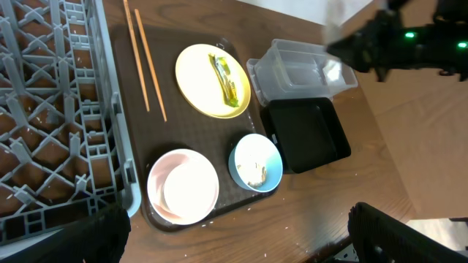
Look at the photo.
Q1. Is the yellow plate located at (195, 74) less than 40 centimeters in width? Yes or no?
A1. Yes

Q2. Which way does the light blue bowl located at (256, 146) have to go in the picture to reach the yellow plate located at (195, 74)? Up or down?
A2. up

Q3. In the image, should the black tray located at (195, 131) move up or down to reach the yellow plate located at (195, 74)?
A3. up

